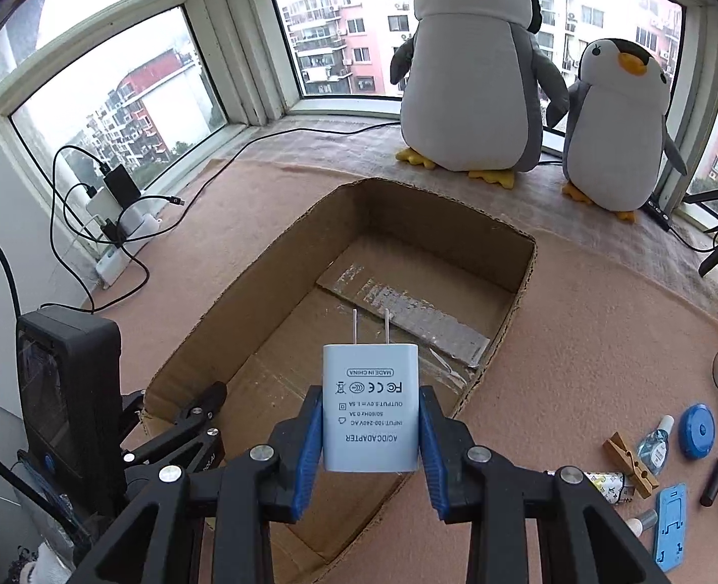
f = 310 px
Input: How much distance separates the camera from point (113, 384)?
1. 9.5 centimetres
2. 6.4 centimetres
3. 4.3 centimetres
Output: 1
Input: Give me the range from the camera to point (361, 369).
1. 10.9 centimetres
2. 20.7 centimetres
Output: 1
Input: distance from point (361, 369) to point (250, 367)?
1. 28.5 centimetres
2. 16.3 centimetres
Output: 2
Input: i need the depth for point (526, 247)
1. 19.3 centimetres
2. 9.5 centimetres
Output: 1
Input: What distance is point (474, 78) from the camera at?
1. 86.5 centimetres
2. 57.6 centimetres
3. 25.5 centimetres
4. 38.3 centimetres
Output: 3
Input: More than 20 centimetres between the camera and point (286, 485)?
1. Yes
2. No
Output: 2
